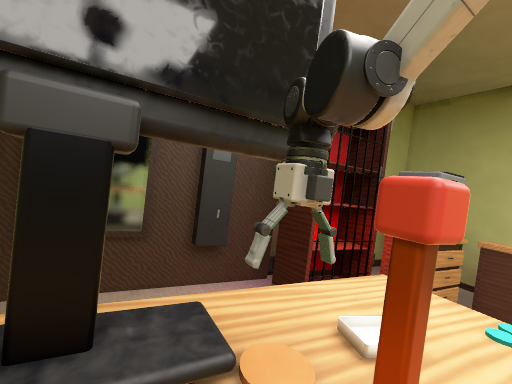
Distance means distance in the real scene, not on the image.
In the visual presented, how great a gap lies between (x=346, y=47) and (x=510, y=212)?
13.830 feet

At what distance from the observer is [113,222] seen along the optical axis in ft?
6.945

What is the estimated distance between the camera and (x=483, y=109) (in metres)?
3.460

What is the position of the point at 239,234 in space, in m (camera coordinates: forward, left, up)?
(2.717, 0.177, -0.455)

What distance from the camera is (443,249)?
245.8cm

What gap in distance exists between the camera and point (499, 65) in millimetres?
2837

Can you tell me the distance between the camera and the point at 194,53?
17.42 inches

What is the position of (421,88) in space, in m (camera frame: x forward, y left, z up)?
(3.627, -2.364, 1.479)

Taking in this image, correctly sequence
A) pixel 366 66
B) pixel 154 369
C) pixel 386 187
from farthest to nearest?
1. pixel 154 369
2. pixel 366 66
3. pixel 386 187

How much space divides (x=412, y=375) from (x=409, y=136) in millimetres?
4919

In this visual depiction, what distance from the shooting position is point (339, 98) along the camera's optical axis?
0.259m

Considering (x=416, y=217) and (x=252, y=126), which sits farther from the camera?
(x=252, y=126)

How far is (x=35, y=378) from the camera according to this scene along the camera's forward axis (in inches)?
12.11

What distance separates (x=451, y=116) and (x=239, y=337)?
15.222 feet

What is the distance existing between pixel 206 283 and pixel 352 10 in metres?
2.919

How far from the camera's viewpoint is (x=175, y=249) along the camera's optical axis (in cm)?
240.0

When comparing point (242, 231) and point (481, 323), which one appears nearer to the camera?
point (481, 323)

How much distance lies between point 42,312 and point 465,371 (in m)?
0.706

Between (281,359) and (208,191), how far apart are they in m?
2.042

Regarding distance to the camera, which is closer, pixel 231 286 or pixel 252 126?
pixel 252 126

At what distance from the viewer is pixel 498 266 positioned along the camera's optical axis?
100.24 inches

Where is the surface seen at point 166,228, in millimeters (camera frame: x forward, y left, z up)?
(2344, 826, -337)

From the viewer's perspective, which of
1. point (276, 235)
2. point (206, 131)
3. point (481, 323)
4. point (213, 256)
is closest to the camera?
point (206, 131)
